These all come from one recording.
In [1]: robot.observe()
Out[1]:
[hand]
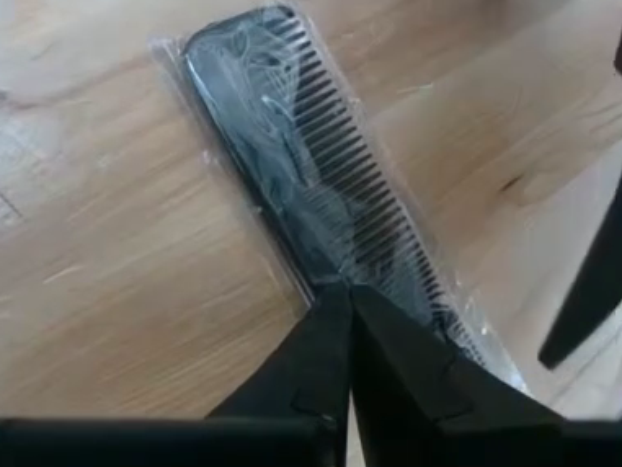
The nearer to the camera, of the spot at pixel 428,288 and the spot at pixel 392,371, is the spot at pixel 392,371.
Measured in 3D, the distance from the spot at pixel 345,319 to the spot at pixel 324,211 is 3.2cm.
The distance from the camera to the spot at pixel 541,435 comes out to 3.8cm.
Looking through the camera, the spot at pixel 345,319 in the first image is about 8.8cm away.
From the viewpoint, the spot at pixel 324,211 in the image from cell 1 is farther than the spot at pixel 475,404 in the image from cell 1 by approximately 5.2cm.
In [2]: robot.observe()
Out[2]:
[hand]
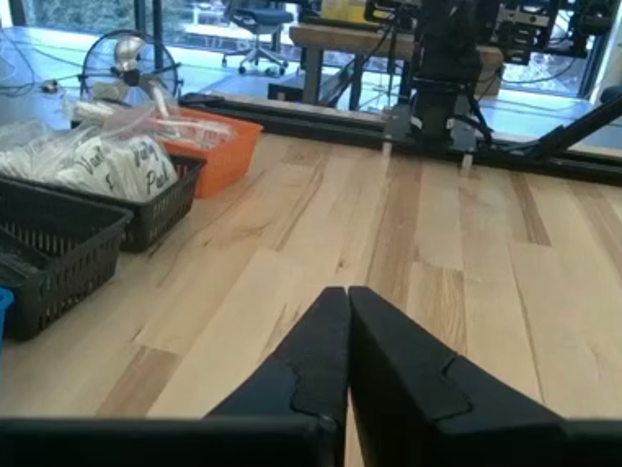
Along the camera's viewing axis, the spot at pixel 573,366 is 36.0cm out.
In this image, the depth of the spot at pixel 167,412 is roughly 29.8cm.
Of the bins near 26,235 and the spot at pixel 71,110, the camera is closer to the bins near 26,235.
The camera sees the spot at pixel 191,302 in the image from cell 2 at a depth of 39.1cm.
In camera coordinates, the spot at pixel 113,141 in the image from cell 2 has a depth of 44.4cm.
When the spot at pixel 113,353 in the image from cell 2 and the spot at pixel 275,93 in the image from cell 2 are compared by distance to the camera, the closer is the spot at pixel 113,353 in the image from cell 2.
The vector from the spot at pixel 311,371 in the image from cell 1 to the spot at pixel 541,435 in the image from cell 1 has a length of 3.5cm.
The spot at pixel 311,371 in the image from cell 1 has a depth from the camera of 6.8cm.
